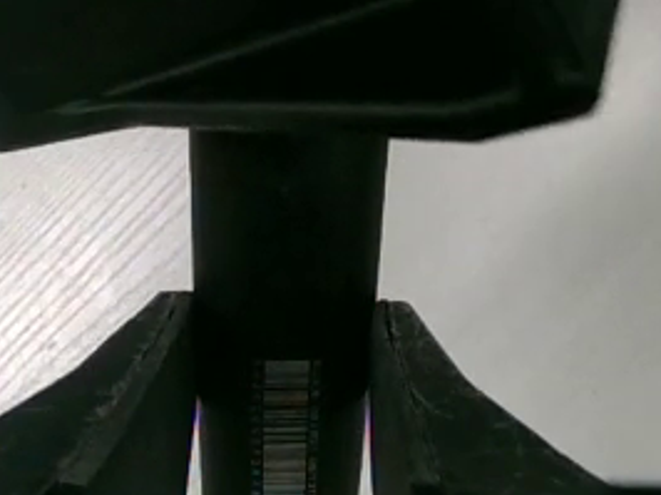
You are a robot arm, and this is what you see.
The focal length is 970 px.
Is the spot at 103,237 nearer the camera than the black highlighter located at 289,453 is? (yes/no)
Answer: no
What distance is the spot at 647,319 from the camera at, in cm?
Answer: 29.3cm
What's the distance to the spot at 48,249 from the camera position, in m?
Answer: 0.310m
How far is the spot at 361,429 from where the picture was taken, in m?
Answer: 0.147m
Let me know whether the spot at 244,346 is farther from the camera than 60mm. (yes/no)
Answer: yes
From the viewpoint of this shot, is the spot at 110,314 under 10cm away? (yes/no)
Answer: no
